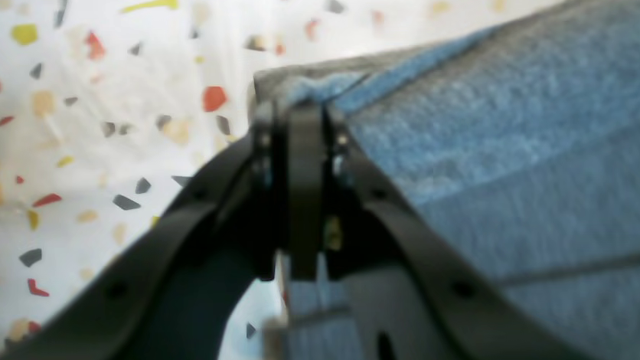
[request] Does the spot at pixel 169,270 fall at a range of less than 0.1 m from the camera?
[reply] Yep.
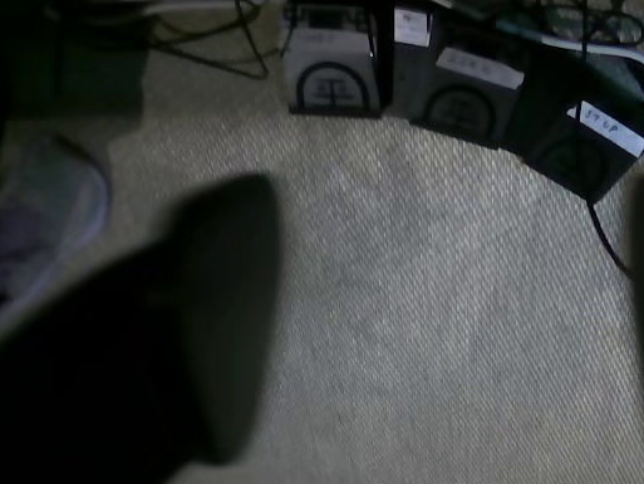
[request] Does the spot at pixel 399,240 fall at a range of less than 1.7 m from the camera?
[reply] Yep.
